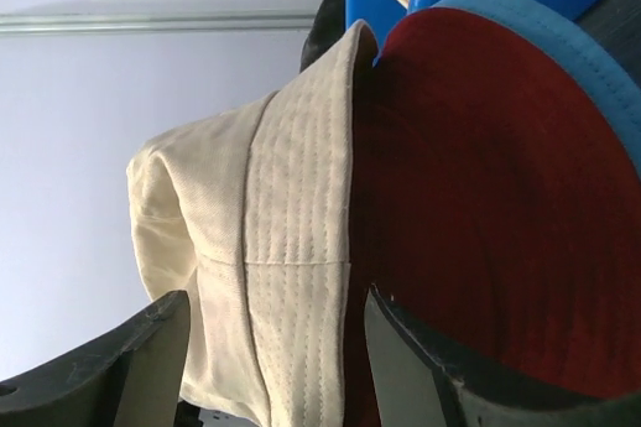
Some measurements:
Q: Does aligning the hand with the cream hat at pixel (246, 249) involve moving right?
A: No
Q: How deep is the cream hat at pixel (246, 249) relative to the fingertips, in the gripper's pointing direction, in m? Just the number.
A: 0.034
